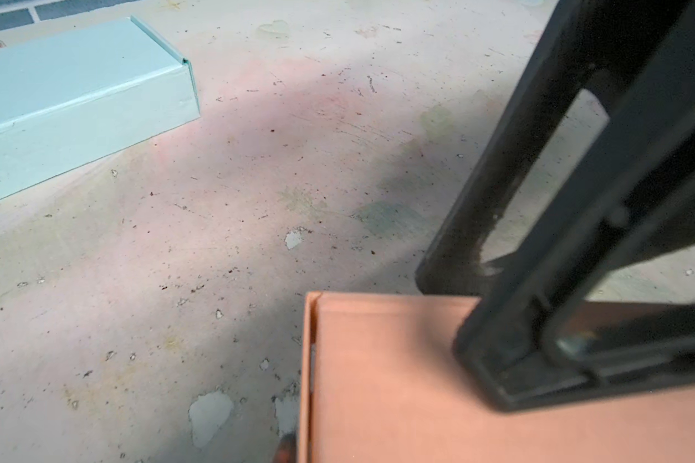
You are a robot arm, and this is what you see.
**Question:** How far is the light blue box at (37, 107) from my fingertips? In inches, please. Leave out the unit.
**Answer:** 10.1

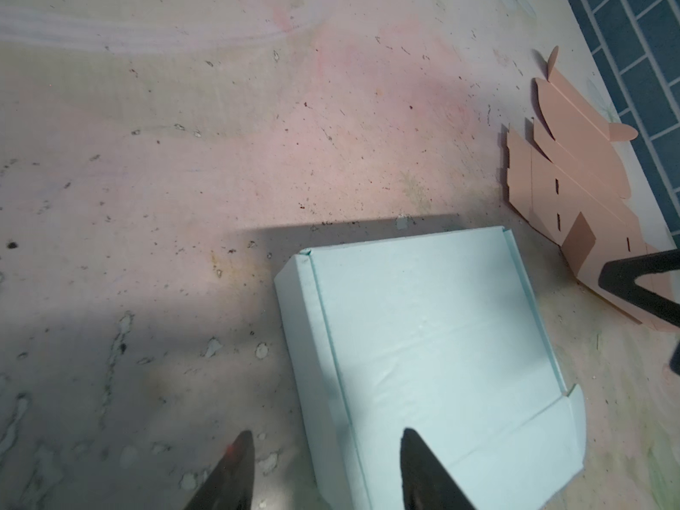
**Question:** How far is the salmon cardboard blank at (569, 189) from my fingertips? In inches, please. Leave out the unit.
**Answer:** 15.7

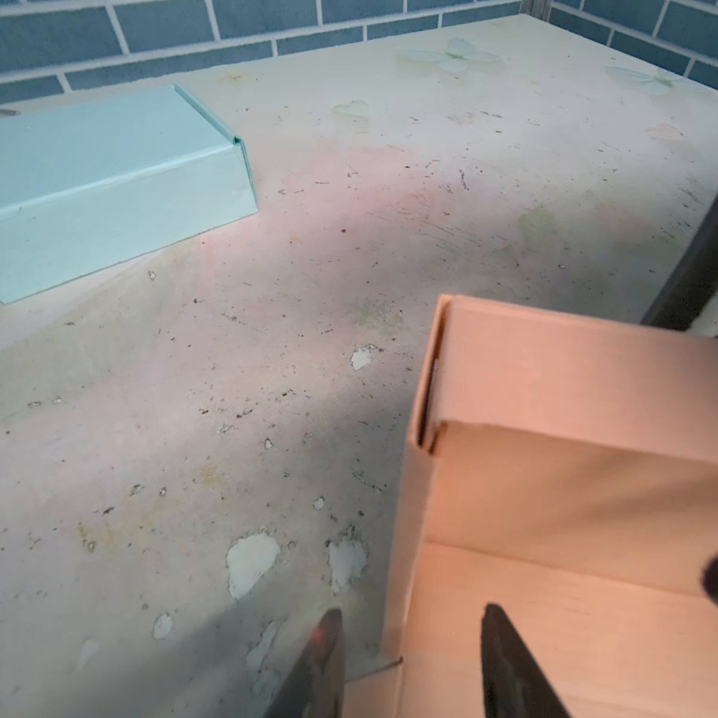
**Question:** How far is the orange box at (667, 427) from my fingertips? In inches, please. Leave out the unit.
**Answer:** 2.7

